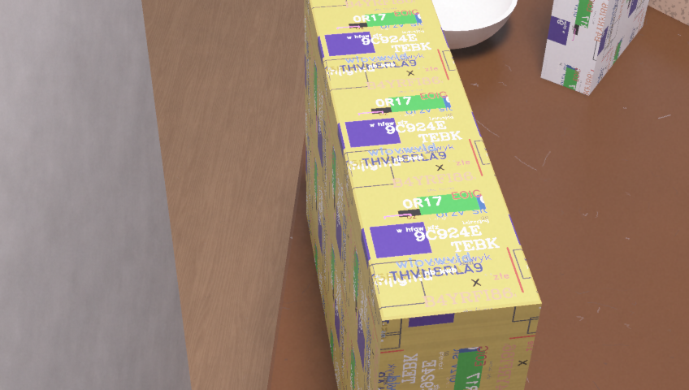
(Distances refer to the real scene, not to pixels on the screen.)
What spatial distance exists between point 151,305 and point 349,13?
0.786 metres

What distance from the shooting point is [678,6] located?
30.68 inches

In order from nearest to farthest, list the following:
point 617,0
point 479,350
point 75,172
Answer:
point 479,350, point 617,0, point 75,172

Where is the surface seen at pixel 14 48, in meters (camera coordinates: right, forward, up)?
(-0.218, 0.747, 0.097)

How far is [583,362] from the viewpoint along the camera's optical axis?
57.0 cm

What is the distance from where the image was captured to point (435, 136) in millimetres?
450

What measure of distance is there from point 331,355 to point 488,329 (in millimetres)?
188

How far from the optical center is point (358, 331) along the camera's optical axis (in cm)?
45.0

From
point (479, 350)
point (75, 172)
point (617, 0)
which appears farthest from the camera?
point (75, 172)

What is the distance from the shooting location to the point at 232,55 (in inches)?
85.39

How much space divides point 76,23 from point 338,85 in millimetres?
473

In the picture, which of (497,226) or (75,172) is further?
(75,172)

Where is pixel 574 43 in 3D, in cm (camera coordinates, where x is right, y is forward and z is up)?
(14.3, 70.6, 9.4)

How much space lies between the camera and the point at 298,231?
0.633 metres

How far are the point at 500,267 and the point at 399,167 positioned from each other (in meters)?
0.062

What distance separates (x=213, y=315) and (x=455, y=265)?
4.377 feet

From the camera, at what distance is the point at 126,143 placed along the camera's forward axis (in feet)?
3.531

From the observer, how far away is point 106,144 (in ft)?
3.282

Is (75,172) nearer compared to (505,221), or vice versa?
(505,221)

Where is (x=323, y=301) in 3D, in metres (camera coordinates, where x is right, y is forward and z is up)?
(-0.011, 0.586, -0.055)

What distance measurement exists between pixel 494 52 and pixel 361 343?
1.186ft

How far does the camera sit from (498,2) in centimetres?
76.9
